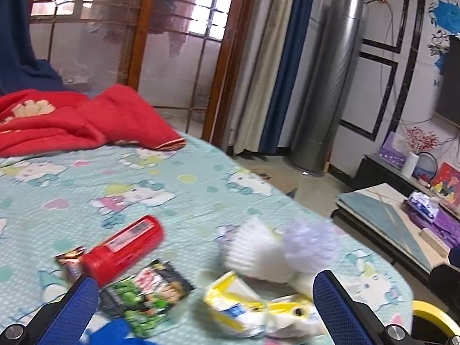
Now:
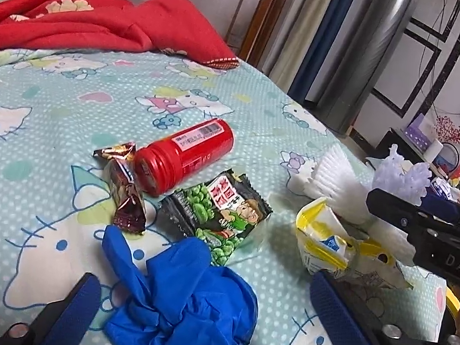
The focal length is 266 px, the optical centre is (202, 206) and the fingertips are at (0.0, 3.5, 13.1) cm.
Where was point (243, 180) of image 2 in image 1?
[167, 267]
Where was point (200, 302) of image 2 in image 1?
out of view
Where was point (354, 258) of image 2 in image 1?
[265, 317]
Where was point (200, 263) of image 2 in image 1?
[116, 337]
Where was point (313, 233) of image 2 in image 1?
[222, 303]
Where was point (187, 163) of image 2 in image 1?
[120, 260]
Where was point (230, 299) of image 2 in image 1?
out of view
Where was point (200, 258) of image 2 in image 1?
[117, 334]
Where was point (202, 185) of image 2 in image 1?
[130, 278]
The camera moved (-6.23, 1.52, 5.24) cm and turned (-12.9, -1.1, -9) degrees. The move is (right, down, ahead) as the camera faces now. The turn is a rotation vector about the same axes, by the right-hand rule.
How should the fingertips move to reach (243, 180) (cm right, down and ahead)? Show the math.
Match in image 1: (167, 267)
Lens distortion: small
Without the rotation = (167, 267) rotated by (12.9, 1.1, 9) degrees = (169, 201)
Disparity in x = 169 − 243 = -74 px
Pixels from centre = 169 − 202 = -33 px
Depth = (focal length × move right − pixels from centre × move ahead) / disparity = (266 × (-6.23) − (-33) × 5.24) / (-74) = (-1657.18 − (-172.92)) / (-74) = -1484.26 / (-74) = 20.1 cm
Right of the camera = (x − centre x) × depth / focal length = (243 − 202) × 20.1 / 266 = 3.1 cm
Down from the camera = (y − centre y) × depth / focal length = (180 − 206) × 20.1 / 266 = -2.0 cm
From the fingertips = (right, down, depth) − fingertips = (3.1, -2.0, 20.1) − (0.0, 3.5, 13.1) = (3.1, -5.5, 7.0) cm
Between the fingers? no
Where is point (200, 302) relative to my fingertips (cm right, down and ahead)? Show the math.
Match in image 1: out of view, so can't triangulate
Depth ≈ 10.3 cm
Right of the camera ≈ -0.1 cm
Down from the camera ≈ 3.9 cm
From the fingertips = (right, down, depth) − fingertips = (-0.1, 3.9, 10.3) − (0.0, 3.5, 13.1) = (-0.1, 0.4, -2.8) cm
Between the fingers? maybe
